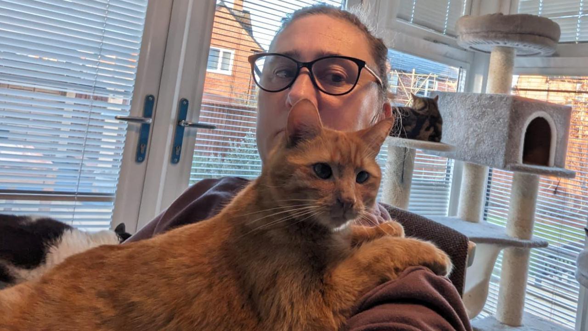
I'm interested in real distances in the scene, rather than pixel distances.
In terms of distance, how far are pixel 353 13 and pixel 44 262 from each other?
4.15 ft

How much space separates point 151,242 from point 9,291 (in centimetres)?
32

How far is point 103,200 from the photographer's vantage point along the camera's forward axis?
2.38 metres

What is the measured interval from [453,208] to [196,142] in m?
2.66

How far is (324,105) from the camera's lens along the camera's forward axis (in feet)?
3.88

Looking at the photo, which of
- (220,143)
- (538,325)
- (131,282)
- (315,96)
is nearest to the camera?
(131,282)

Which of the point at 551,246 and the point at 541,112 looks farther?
the point at 551,246

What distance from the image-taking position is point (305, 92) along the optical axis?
45.6 inches

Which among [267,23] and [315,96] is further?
[267,23]

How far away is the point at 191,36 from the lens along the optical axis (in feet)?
8.29

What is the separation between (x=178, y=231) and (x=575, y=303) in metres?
3.57

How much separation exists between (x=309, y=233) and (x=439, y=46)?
132 inches

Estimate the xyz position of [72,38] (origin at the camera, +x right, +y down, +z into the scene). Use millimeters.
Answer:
(-1202, -689, 2215)

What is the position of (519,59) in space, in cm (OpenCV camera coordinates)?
(203, -96, 367)

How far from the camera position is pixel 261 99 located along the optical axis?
1384 millimetres

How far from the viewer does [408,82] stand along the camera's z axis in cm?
366

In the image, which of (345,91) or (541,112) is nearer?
(345,91)

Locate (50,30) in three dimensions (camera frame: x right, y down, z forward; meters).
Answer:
(-1.28, -0.71, 2.16)

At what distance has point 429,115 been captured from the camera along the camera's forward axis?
2898 millimetres

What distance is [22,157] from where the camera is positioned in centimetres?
214

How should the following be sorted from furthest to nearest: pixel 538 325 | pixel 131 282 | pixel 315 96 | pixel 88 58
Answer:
pixel 538 325
pixel 88 58
pixel 315 96
pixel 131 282

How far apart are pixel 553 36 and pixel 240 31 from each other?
7.54 ft

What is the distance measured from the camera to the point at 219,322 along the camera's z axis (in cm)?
78
